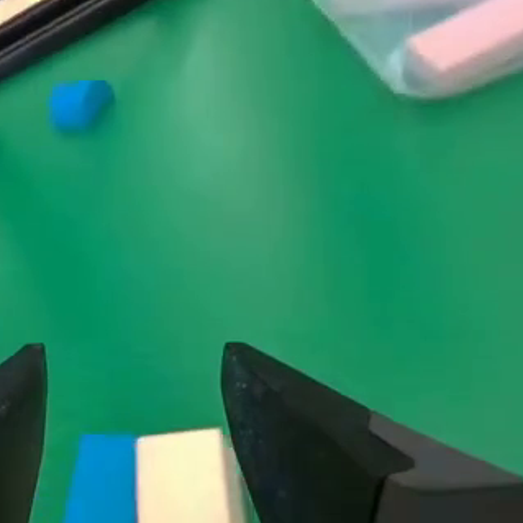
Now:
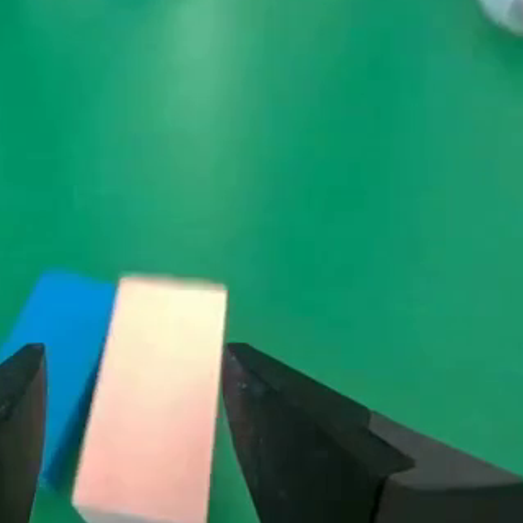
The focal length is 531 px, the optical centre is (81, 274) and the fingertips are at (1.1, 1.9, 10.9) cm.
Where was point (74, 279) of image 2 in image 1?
[112, 437]
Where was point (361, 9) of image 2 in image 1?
[289, 108]
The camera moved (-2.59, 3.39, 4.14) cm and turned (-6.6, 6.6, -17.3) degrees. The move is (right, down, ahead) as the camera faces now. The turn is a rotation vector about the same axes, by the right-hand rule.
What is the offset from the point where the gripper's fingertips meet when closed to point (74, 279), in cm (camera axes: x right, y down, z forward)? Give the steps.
In image 1: (112, 437)
Lens distortion: small
Without the rotation = (112, 437) rotated by (6.6, -6.6, 17.3) degrees = (12, 366)
Parallax in y = 366 - 279 = 87 px
Pixels from centre = 366 - 274 = 92 px
Depth = (focal length * move down - pixels from centre * move ahead) / parallax = (531 * 3.39 - 92 * 4.14) / 87 = (1800.09 - 380.88) / 87 = 1419.21 / 87 = 16.3 cm
Right of the camera = (x - centre x) * depth / focal length = (74 - 81) * 16.3 / 531 = -0.2 cm
Down from the camera = (y - centre y) * depth / focal length = (279 - 274) * 16.3 / 531 = 0.2 cm
From the fingertips = (right, down, depth) - fingertips = (-0.2, 0.2, 16.3) - (1.1, 1.9, 10.9) = (-1.3, -1.7, 5.4) cm
Would the fingertips close on that exact spot? no
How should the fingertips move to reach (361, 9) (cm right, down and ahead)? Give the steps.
In image 1: (289, 108)
Lens distortion: small
Without the rotation = (289, 108) rotated by (6.6, -6.6, 17.3) degrees = (276, 109)
Parallax in y = 109 - 9 = 100 px
Pixels from centre = 109 - 274 = -165 px
Depth = (focal length * move down - pixels from centre * move ahead) / parallax = (531 * 3.39 - (-165) * 4.14) / 100 = (1800.09 - (-683.1)) / 100 = 2483.19 / 100 = 24.8 cm
Right of the camera ≈ 13.3 cm
Down from the camera ≈ -12.6 cm
From the fingertips = (right, down, depth) - fingertips = (13.3, -12.6, 24.8) - (1.1, 1.9, 10.9) = (12.2, -14.5, 13.9) cm
Would the fingertips close on that exact spot? no
